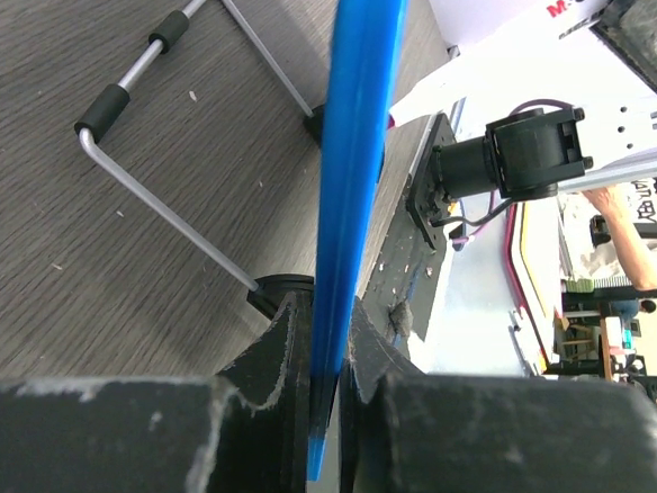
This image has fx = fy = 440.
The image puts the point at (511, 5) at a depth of sixty-three centimetres.
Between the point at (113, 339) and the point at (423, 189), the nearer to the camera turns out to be the point at (113, 339).
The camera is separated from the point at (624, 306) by three hundred ninety-two centimetres.
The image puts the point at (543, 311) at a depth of eighty-seven centimetres.
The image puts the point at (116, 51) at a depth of twenty centimetres.
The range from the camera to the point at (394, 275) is forty centimetres.
